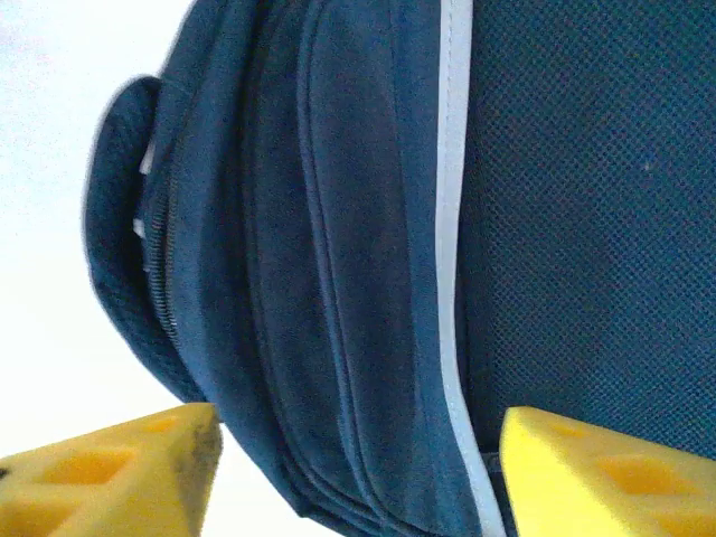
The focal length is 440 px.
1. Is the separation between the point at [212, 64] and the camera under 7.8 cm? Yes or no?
No
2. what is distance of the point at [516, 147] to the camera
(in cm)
13 cm
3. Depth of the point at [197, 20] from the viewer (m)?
0.14 m
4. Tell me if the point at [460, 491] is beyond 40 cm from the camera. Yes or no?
No
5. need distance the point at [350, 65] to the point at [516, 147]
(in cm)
6 cm
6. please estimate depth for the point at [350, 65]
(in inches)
5 in
